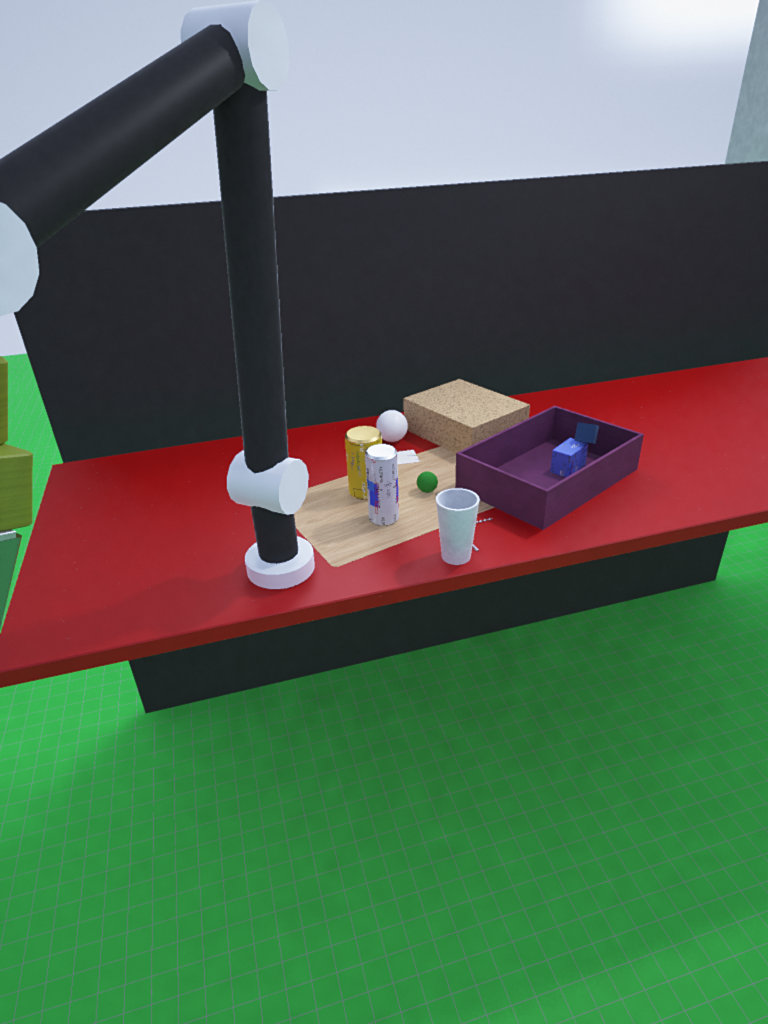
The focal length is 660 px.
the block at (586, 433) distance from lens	1.25 m
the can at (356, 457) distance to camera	1.17 m
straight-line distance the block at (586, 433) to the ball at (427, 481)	0.32 m
